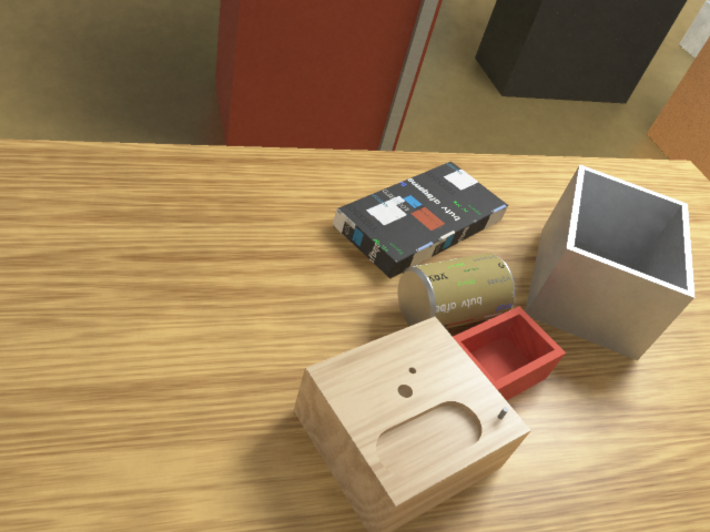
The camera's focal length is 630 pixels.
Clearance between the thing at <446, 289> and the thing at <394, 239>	28 mm
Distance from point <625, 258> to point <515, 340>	261 mm
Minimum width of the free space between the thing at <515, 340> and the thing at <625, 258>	46 mm
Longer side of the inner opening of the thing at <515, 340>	89 mm
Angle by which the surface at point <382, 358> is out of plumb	90°
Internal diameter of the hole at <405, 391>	14 mm
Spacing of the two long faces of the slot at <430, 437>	45 mm
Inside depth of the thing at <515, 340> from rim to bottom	39 mm
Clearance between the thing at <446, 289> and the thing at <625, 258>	43 mm
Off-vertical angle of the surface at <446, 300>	44°
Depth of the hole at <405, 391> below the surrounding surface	8 mm
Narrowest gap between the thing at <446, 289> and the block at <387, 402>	18 mm
